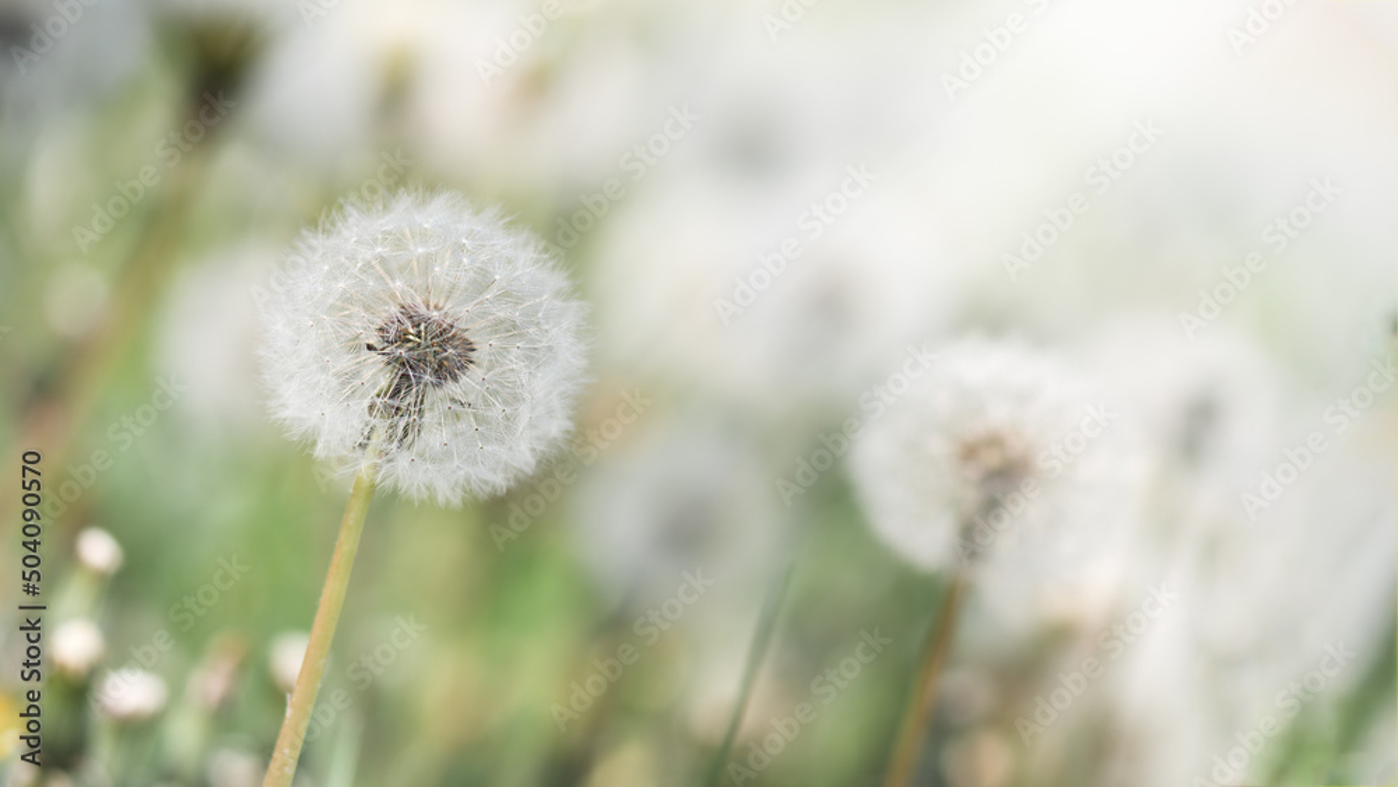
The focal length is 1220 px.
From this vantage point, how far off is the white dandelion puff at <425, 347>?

166 millimeters

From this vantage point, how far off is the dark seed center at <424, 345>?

166 millimeters

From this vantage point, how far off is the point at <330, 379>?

171 millimeters

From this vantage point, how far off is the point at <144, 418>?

242 millimeters

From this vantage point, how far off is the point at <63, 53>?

236 millimeters

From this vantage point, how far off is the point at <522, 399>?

177 millimeters

